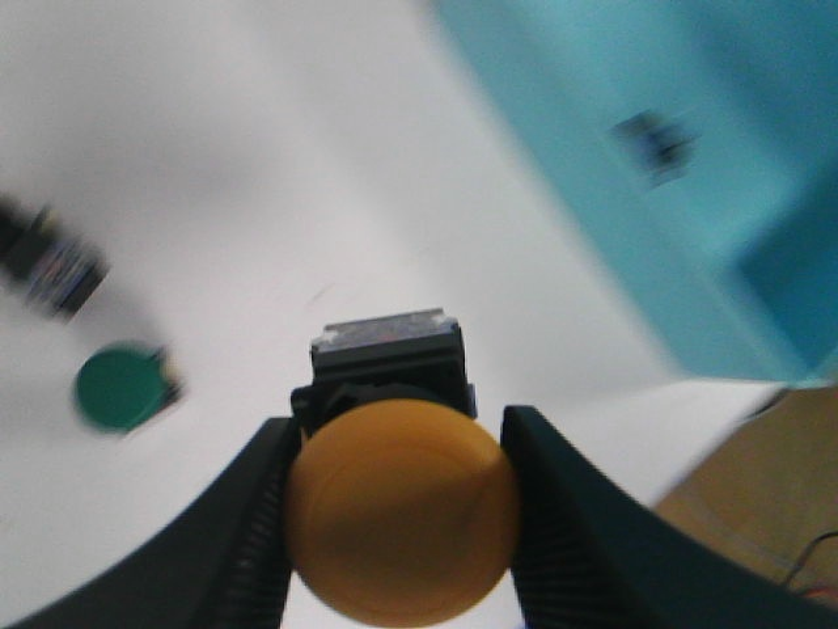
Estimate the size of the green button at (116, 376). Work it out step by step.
True size ~ 3.7 cm
Edge pixels: (105, 349), (137, 425)
Apparent size = sqrt((137 - 105)**2 + (425 - 349)**2) = 82 px
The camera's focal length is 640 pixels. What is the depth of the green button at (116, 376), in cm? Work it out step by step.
Depth = focal length * true size / apparent size = 640 * 3.7 / 82 = 28.9 cm
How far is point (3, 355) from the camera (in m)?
0.354
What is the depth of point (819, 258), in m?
0.437
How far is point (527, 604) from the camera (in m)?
0.101
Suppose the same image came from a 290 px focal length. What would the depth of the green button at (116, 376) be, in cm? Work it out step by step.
Depth = focal length * true size / apparent size = 290 * 3.7 / 82 = 13.1 cm
